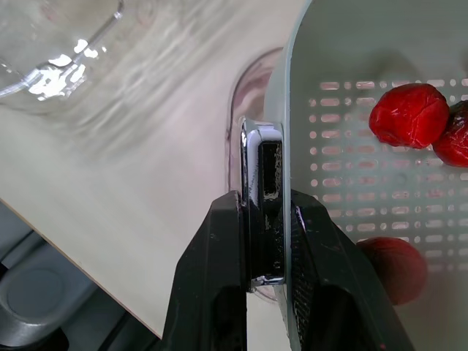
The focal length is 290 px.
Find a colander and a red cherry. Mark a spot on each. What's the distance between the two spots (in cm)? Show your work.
Colander: at (327, 89), depth ≈ 13.9 cm
Red cherry: at (410, 116), depth ≈ 12.9 cm
Gap in the image plane ≈ 3.8 cm
Depth gap = 13.9 - 12.9 = 1.0 cm
Distance = √(gap in the image plane² + depth gap²) = √(3.8² + 1.0²) = 3.9 cm
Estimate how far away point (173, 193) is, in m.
0.227
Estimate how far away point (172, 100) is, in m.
0.226
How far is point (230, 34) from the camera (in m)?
0.230
